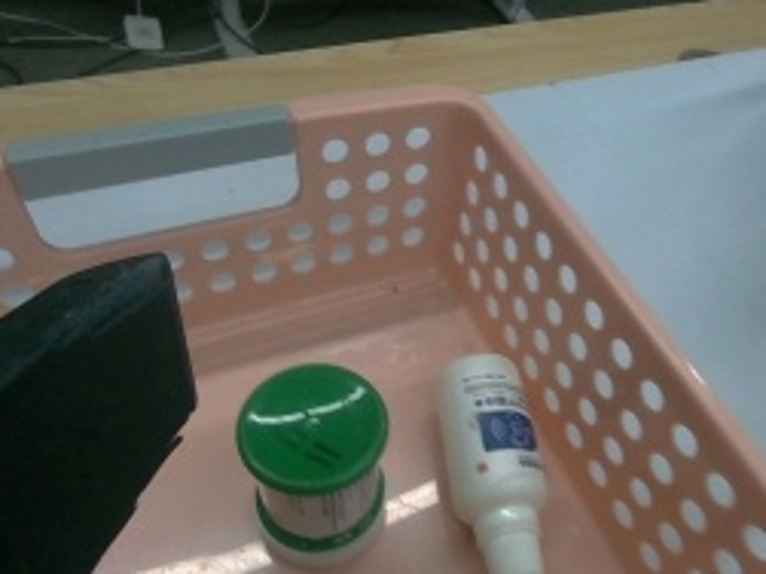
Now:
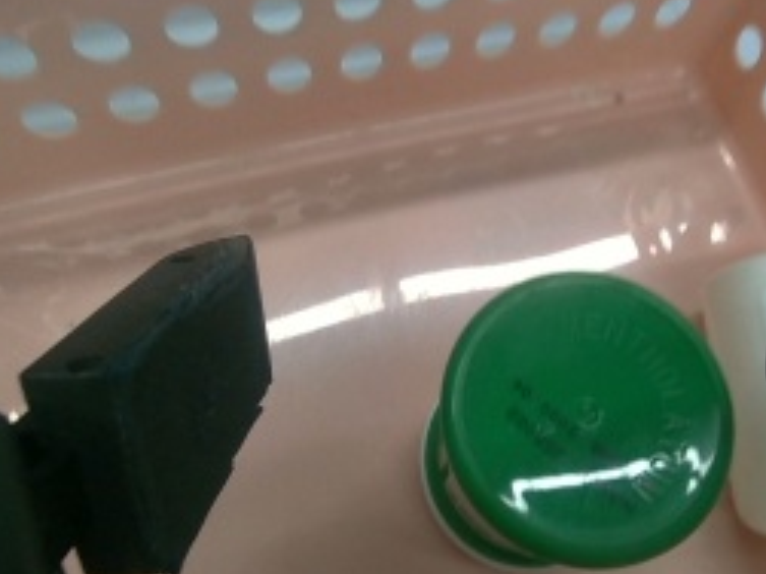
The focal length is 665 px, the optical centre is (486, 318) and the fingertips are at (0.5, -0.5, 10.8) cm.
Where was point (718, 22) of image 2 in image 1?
[442, 242]
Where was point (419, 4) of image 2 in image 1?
[252, 249]
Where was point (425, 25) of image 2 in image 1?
[258, 260]
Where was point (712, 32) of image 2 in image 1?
[441, 247]
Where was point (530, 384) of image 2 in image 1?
[284, 418]
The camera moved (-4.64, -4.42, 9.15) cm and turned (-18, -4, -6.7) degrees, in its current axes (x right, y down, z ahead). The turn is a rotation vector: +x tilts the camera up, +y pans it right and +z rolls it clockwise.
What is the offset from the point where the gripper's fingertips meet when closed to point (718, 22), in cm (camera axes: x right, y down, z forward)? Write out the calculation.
In image 1: (442, 242)
Lens distortion: small
With the camera's turn undone = (442, 242) rotated by (18, 4, 6.7) degrees = (510, 13)
Shift in x = 510 - 718 = -208 px
Pixels from centre = 510 - 486 = 24 px
Depth = (focal length × move right - pixels from centre × move ahead) / shift = (665 × (-4.64) - 24 × 9.15) / (-208) = (-3085.6 - 219.6) / (-208) = -3305.2 / (-208) = 15.9 cm
Right of the camera = (x - centre x) × depth / focal length = (718 - 486) × 15.9 / 665 = 5.5 cm
Down from the camera = (y - centre y) × depth / focal length = (22 - 318) × 15.9 / 665 = -7.1 cm
Offset = (right, down, depth) - fingertips = (5.5, -7.1, 15.9) - (0.5, -0.5, 10.8) = (5.0, -6.6, 5.1) cm
Between the fingers? no
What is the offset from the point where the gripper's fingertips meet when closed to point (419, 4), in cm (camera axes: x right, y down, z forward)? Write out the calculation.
In image 1: (252, 249)
Lens distortion: small
With the camera's turn undone = (252, 249) rotated by (18, 4, 6.7) degrees = (307, 0)
Shift in x = 307 - 419 = -112 px
Pixels from centre = 307 - 486 = -179 px
Depth = (focal length × move right - pixels from centre × move ahead) / shift = (665 × (-4.64) - (-179) × 9.15) / (-112) = (-3085.6 - (-1637.85)) / (-112) = -1447.75 / (-112) = 12.9 cm
Right of the camera = (x - centre x) × depth / focal length = (419 - 486) × 12.9 / 665 = -1.3 cm
Down from the camera = (y - centre y) × depth / focal length = (4 - 318) × 12.9 / 665 = -6.1 cm
Offset = (right, down, depth) - fingertips = (-1.3, -6.1, 12.9) - (0.5, -0.5, 10.8) = (-1.8, -5.6, 2.1) cm
Between the fingers? no
